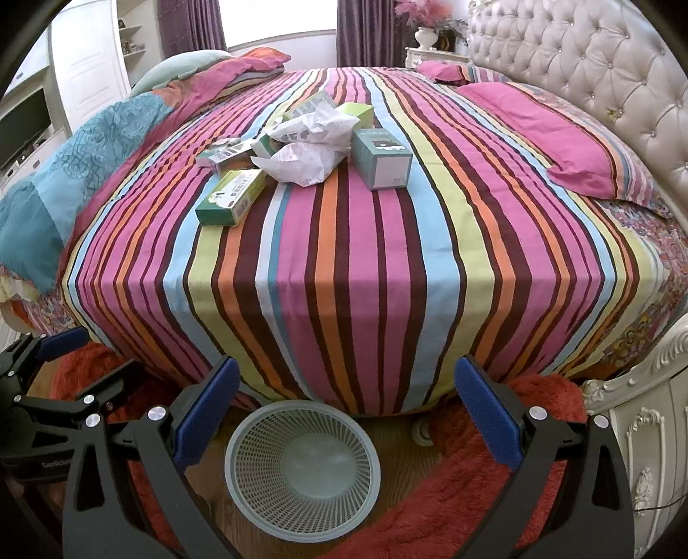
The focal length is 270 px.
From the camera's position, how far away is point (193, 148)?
43.6 cm

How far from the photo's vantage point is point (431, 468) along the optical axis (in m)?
0.500

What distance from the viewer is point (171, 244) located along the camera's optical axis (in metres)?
0.261

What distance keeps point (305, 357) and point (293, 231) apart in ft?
0.458

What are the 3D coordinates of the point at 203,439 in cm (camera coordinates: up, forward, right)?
(-5.3, 6.9, -5.0)

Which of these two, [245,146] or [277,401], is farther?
[277,401]

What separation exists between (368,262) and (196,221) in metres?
0.211

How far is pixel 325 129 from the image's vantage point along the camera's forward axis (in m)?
0.271

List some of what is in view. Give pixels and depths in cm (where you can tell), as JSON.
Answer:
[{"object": "tufted headboard", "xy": [572, 56]}, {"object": "green box", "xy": [229, 197], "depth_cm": 25.4}, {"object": "white carved nightstand", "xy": [645, 430]}, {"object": "grey mesh basket", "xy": [300, 469]}, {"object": "red shaggy rug", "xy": [481, 486]}]

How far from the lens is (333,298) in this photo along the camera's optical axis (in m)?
0.232

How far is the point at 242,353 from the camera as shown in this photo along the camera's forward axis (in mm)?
293

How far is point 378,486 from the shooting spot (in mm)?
308

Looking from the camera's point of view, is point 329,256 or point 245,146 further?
point 245,146

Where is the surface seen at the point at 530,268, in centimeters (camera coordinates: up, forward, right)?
(1.6, 22.2, 18.6)

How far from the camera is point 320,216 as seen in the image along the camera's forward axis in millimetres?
261

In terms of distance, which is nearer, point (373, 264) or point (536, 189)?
point (373, 264)

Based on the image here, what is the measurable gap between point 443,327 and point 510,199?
0.194 m

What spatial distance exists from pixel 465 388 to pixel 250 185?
0.923ft
